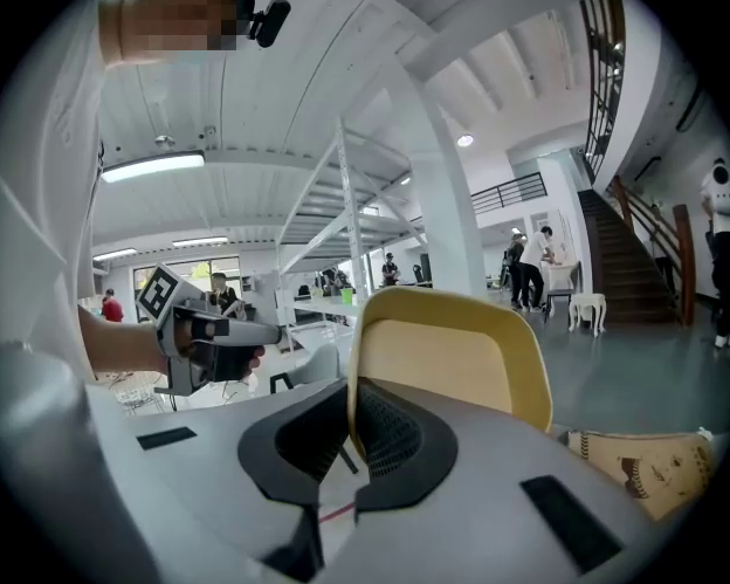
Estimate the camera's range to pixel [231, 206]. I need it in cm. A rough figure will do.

about 253 cm

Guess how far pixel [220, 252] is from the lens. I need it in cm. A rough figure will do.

about 397 cm

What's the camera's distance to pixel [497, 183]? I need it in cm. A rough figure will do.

about 409 cm

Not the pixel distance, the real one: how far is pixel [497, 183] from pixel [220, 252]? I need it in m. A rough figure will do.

about 8.27 m

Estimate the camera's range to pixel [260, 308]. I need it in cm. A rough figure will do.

about 428 cm

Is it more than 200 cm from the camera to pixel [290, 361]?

yes

